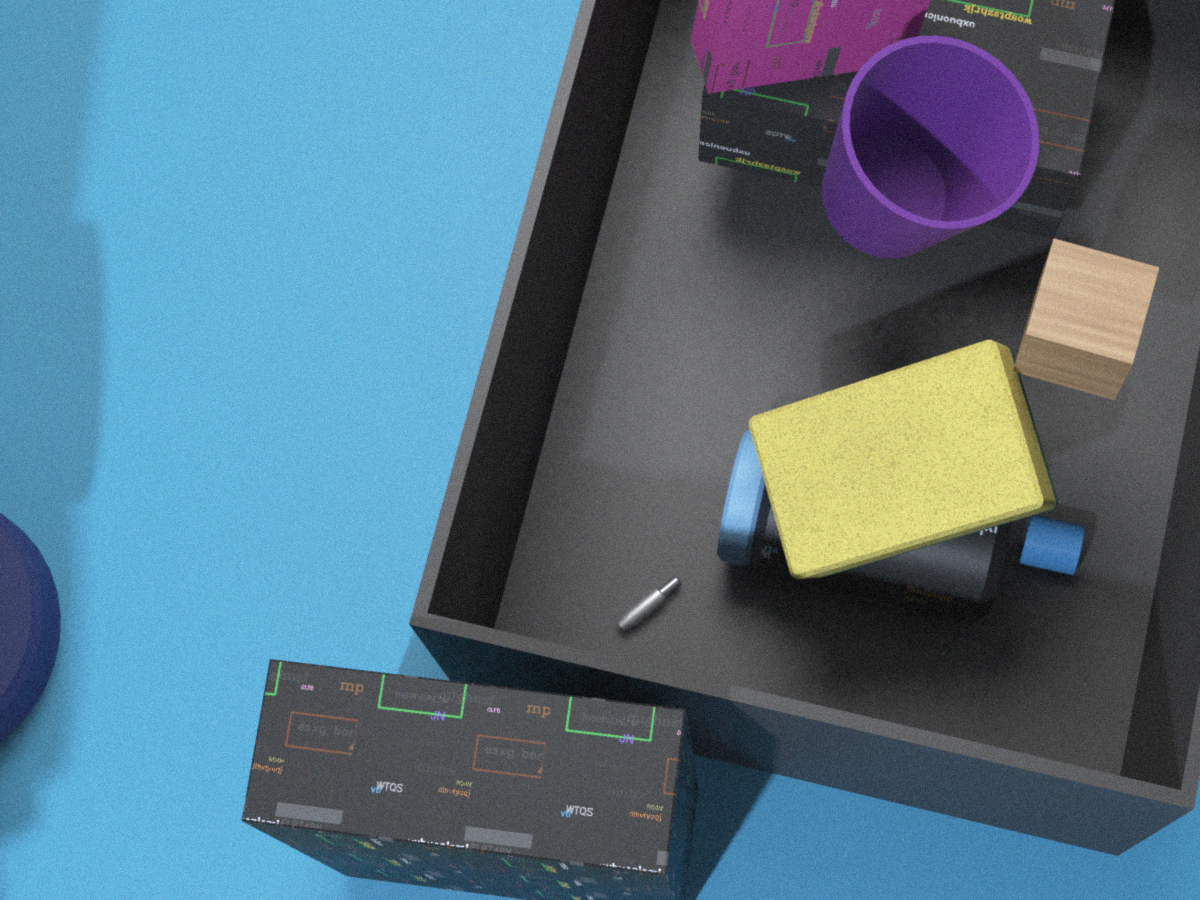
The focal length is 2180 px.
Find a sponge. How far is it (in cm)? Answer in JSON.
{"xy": [903, 461], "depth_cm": 89.2}
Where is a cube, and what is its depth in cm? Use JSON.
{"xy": [1086, 319], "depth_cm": 85.8}
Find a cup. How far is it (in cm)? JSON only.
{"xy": [927, 146], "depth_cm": 93.6}
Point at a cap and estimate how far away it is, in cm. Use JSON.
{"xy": [1051, 544], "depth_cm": 97.3}
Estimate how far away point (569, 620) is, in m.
1.000
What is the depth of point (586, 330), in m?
1.040
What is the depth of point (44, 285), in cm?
106.7
